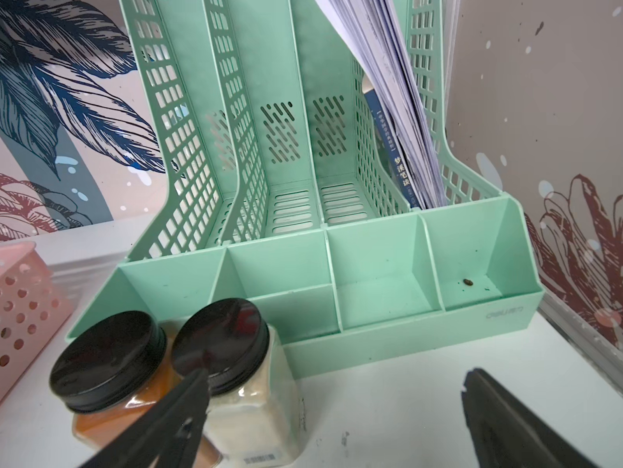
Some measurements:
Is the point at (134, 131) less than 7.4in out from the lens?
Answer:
no
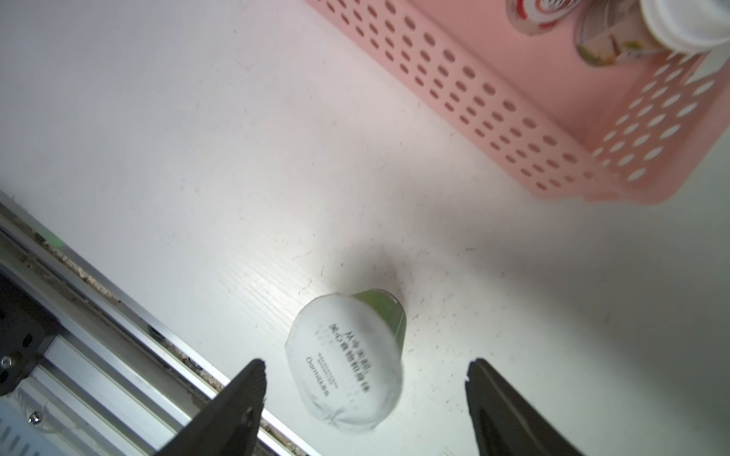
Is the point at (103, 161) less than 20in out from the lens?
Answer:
yes
